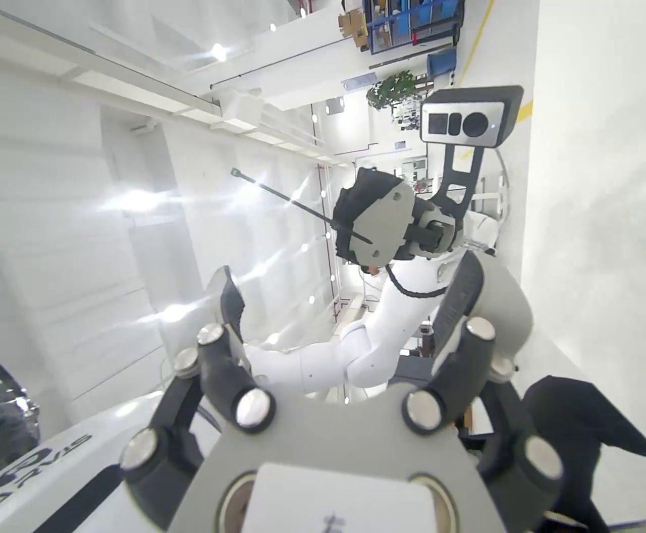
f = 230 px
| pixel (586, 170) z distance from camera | 26.4 centimetres |
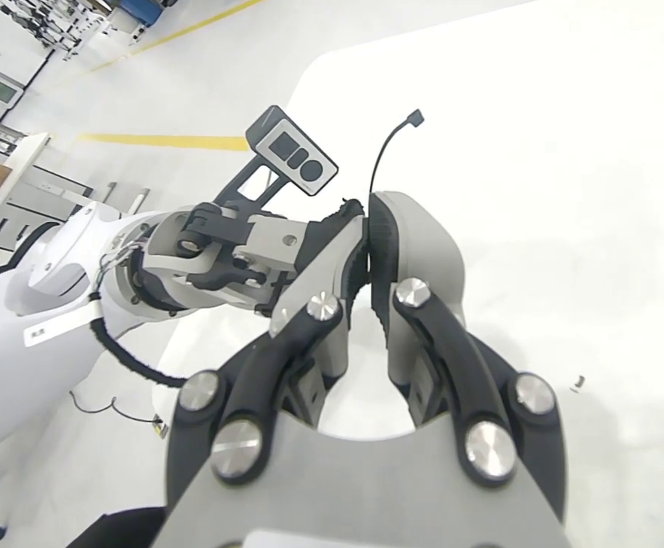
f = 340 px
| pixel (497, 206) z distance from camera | 28.7 centimetres |
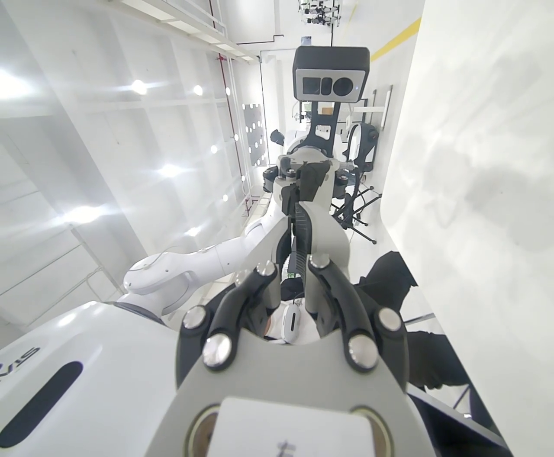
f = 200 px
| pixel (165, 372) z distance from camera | 28.7 centimetres |
